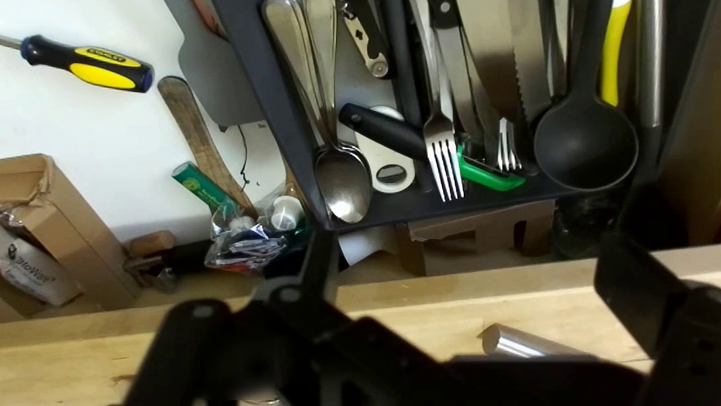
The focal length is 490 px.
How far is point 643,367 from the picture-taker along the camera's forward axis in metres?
0.40

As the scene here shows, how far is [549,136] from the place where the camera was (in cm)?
42.2

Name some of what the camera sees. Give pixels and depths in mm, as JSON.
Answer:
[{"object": "screwdriver", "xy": [96, 67], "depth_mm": 396}, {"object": "fork", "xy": [439, 131], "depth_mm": 422}, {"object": "spoons", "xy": [344, 183], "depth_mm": 473}, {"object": "cardboard box", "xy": [90, 240], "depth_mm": 534}, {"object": "utensil tray", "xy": [242, 21], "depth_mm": 355}, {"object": "black ladle", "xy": [585, 144], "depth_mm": 426}]

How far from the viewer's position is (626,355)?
1.299 ft

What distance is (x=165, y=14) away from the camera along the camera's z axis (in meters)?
0.39

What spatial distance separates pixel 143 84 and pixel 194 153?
0.311 feet

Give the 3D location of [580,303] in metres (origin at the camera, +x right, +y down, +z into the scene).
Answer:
(0.155, 0.070, 0.339)

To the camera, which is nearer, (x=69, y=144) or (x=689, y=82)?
(x=689, y=82)

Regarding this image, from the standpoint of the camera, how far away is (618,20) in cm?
35.5

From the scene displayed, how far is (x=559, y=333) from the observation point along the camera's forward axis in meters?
0.37

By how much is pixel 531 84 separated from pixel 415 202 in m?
0.16

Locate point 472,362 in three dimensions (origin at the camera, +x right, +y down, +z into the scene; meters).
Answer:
(0.022, 0.031, 0.094)

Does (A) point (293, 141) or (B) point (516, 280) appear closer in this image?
(B) point (516, 280)

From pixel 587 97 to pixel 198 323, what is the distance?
39.6 centimetres

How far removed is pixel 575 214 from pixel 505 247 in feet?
0.26

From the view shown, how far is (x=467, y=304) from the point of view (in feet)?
1.11

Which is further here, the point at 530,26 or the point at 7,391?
the point at 7,391

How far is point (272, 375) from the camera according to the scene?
0.12m
